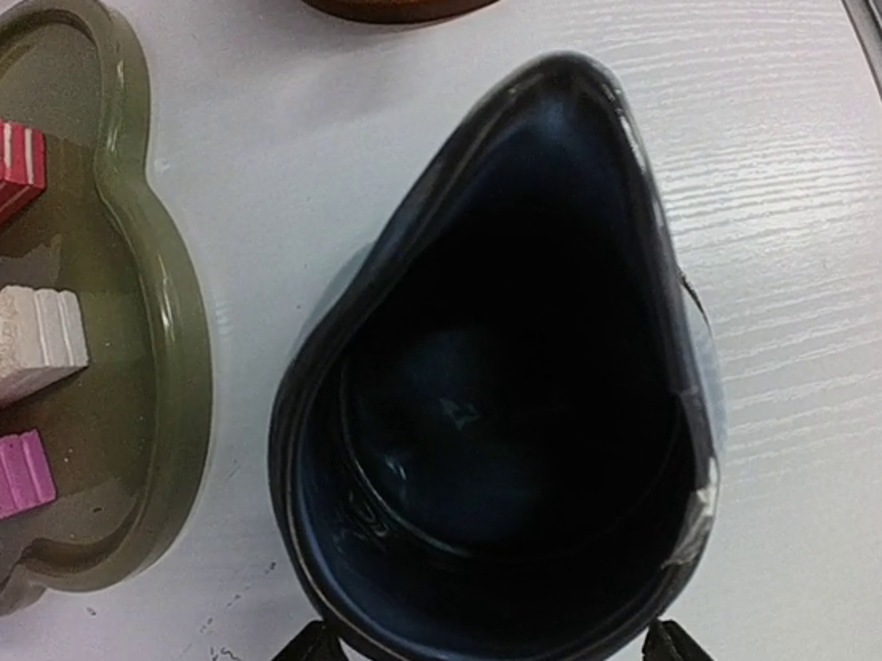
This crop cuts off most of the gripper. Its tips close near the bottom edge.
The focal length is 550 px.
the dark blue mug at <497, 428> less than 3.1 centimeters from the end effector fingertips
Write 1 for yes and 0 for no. 0
